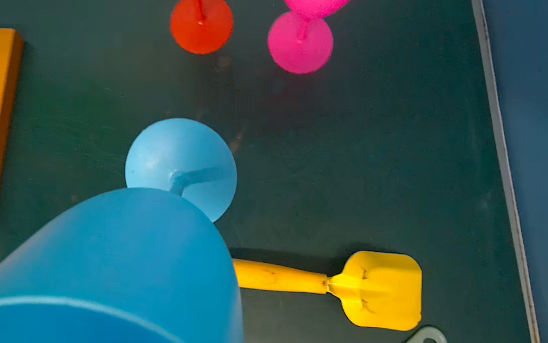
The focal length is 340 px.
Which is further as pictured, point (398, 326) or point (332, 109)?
point (332, 109)

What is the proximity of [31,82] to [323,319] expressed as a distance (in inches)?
16.00

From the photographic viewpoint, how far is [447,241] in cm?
37.9

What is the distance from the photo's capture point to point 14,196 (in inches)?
13.48

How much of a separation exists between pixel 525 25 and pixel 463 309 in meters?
0.305

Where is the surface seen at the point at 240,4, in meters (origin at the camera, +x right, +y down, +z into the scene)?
(-0.043, -0.186, 0.410)

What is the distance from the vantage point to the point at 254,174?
0.373 meters

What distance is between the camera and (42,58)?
14.72 inches

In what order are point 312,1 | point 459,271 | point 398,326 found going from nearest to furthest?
point 312,1
point 398,326
point 459,271

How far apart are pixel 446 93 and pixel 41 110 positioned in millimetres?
460

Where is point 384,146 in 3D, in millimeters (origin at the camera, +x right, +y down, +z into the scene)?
(118, -26, 393)

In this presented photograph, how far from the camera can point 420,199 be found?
1.262 feet

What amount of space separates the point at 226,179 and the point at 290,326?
0.217 m

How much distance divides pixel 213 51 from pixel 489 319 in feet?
1.297

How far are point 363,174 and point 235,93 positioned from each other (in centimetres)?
16.5

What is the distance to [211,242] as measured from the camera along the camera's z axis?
0.102 m

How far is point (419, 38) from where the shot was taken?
421 mm

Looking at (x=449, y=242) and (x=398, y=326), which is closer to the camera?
(x=398, y=326)

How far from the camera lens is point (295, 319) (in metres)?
0.348

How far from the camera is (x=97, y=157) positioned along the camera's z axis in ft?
1.178

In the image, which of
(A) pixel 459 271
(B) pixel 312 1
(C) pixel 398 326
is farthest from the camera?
(A) pixel 459 271

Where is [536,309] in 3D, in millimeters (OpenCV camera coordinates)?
(289, 145, 413)
